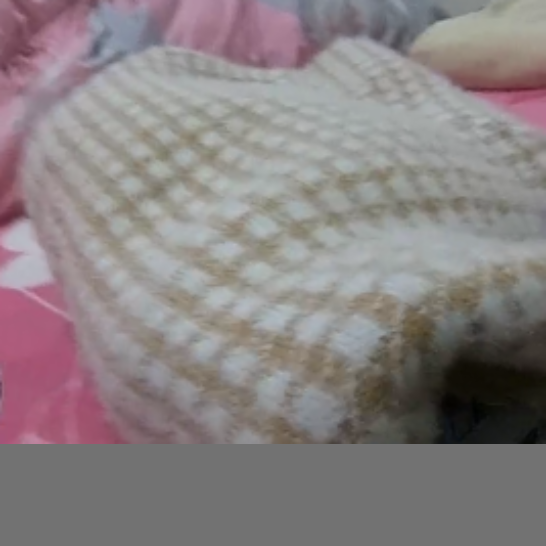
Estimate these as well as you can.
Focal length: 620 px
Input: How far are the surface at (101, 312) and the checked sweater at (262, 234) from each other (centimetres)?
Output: 5.4 cm
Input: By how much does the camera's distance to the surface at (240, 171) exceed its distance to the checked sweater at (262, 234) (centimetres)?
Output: 3.2 cm
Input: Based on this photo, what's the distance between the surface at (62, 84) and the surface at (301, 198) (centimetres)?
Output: 46.5 cm
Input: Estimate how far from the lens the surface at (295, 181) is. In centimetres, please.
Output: 19.7 cm
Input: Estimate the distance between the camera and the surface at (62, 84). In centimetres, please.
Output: 58.2 cm
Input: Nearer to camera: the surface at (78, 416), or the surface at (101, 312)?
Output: The surface at (101, 312)
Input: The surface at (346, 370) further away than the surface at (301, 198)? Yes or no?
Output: No
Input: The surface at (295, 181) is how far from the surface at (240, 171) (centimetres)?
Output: 2.3 cm
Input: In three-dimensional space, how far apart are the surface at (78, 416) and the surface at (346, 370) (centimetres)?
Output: 15.7 cm
